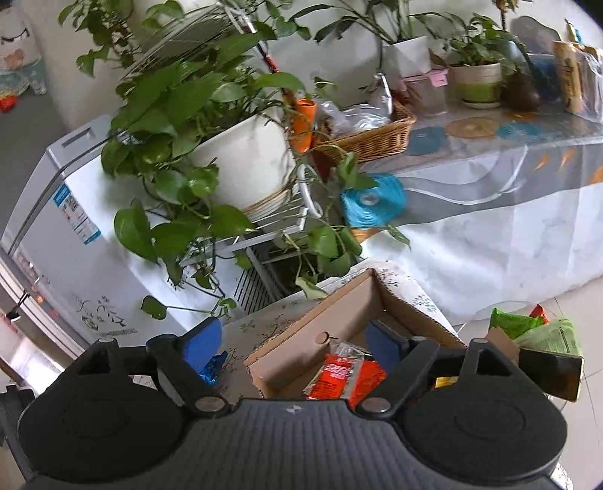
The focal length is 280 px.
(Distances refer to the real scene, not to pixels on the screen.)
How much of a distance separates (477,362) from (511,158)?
0.429m

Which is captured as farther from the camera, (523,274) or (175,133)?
(523,274)

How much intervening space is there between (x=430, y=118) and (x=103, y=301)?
826 mm

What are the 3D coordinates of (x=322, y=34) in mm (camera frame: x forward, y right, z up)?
(406, 56, 425)

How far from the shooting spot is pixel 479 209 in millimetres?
392

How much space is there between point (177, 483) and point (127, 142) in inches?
14.85

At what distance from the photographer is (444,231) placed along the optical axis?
1.443 feet

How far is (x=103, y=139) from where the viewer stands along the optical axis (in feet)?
1.273

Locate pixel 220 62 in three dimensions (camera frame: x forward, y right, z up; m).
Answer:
(0.307, -0.100, 0.268)

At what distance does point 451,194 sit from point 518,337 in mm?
292

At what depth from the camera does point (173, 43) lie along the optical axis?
35.5cm

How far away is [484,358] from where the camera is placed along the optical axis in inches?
2.82

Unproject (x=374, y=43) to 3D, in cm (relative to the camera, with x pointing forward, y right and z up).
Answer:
(51.1, 19.8, 51.6)

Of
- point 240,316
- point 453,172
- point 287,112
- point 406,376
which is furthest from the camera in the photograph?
point 240,316

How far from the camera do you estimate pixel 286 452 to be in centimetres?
4.2

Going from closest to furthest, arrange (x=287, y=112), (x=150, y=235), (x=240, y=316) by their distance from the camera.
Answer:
(x=150, y=235)
(x=287, y=112)
(x=240, y=316)

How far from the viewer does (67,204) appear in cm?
34.3

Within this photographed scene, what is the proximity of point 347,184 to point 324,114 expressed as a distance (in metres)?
0.144

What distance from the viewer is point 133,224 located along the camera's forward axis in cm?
32.3

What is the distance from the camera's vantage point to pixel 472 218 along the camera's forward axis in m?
0.407

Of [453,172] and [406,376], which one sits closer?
[406,376]

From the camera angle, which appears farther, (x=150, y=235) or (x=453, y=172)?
(x=453, y=172)

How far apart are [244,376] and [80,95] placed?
1.049 metres
